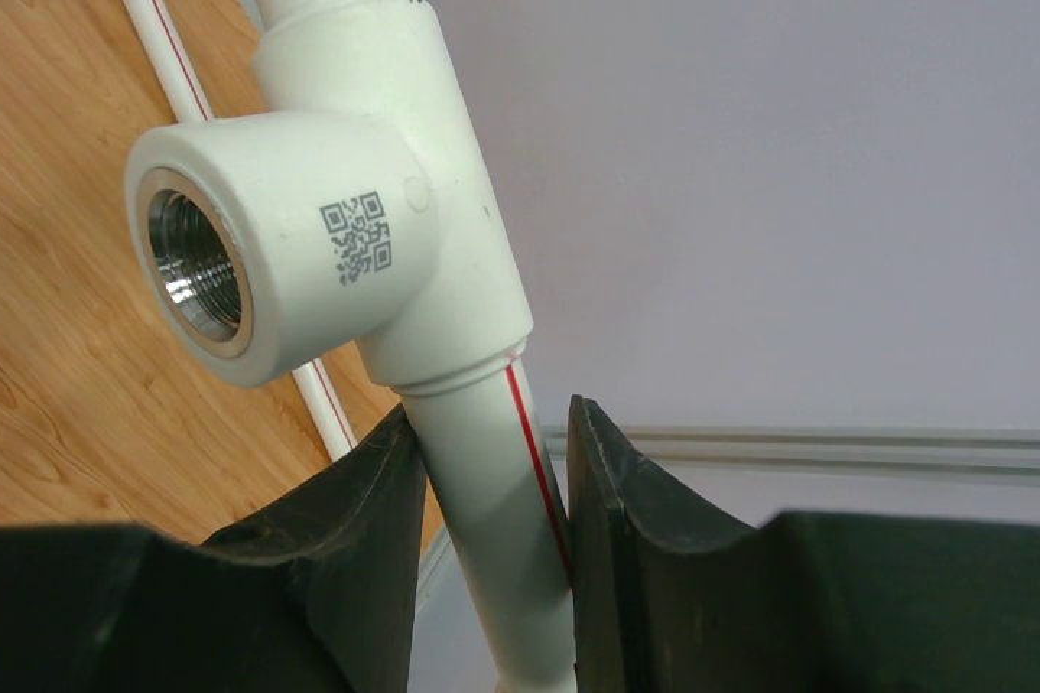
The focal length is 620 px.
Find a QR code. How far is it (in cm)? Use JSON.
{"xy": [353, 217], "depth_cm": 9.1}
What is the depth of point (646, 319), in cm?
57.7
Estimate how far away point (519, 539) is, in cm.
12.5
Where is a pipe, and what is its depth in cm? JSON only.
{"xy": [331, 426], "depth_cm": 52.2}
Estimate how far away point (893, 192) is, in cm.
41.2
